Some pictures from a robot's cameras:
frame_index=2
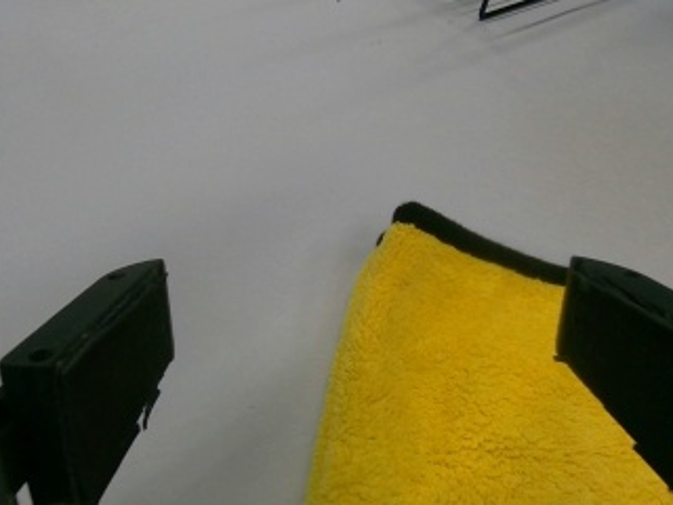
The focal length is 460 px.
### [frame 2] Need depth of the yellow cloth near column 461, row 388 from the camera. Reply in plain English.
The distance from the camera to the yellow cloth near column 461, row 388 is 16.2 cm.

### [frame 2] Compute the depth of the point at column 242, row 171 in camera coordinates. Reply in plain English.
The camera is separated from the point at column 242, row 171 by 22.0 cm.

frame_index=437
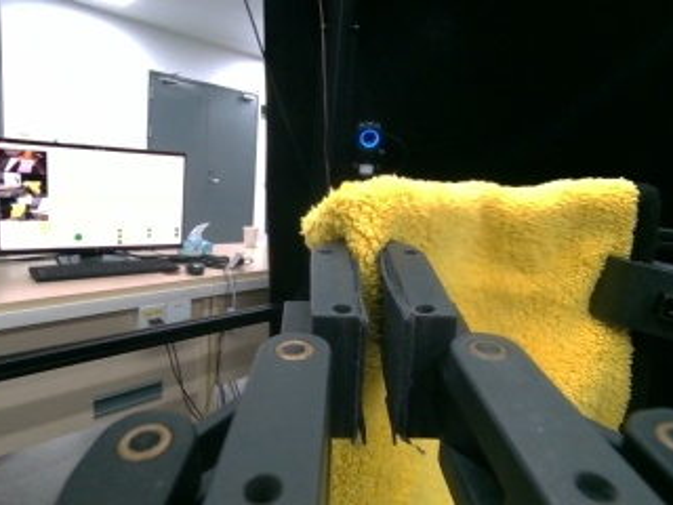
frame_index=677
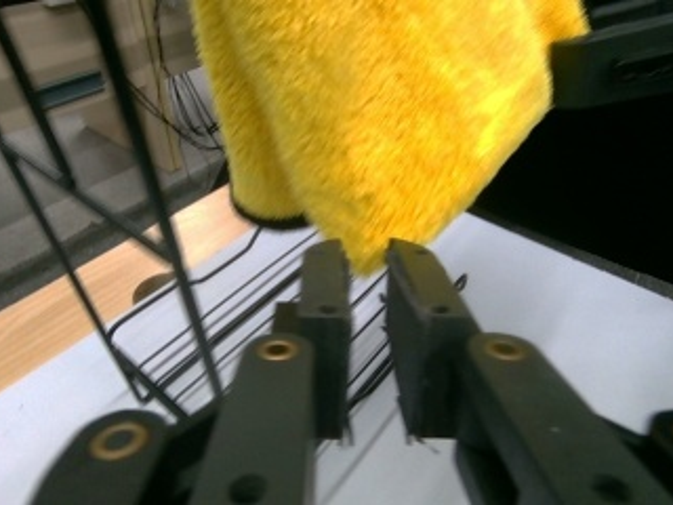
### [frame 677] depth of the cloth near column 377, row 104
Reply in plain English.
The cloth near column 377, row 104 has a depth from the camera of 13.1 cm.

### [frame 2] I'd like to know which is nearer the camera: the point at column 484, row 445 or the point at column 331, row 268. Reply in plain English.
Comparing the point at column 484, row 445 with the point at column 331, row 268, the nearer to the camera is the point at column 484, row 445.

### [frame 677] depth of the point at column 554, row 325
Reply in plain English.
Relative to the camera, the point at column 554, row 325 sits at a depth of 35.6 cm.

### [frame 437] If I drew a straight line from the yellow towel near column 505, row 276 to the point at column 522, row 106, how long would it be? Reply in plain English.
The estimated distance from the point at column 522, row 106 to the yellow towel near column 505, row 276 is 108.6 cm.

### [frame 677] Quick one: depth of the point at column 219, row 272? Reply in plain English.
Measured from the camera, the point at column 219, row 272 is 38.6 cm away.

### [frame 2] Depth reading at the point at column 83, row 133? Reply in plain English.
The point at column 83, row 133 is at a depth of 22.2 cm.

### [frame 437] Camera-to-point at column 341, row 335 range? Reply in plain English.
From where the picture was taken, the point at column 341, row 335 is about 8.1 cm away.

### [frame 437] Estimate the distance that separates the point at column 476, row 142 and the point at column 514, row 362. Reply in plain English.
The vector from the point at column 476, row 142 to the point at column 514, row 362 has a length of 122.7 cm.

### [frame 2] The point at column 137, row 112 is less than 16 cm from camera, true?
No.

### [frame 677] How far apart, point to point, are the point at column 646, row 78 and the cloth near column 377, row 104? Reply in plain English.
A straight line from the point at column 646, row 78 to the cloth near column 377, row 104 would be 10.0 cm long.

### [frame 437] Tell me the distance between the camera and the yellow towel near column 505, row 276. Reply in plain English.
The estimated depth of the yellow towel near column 505, row 276 from the camera is 16.8 cm.

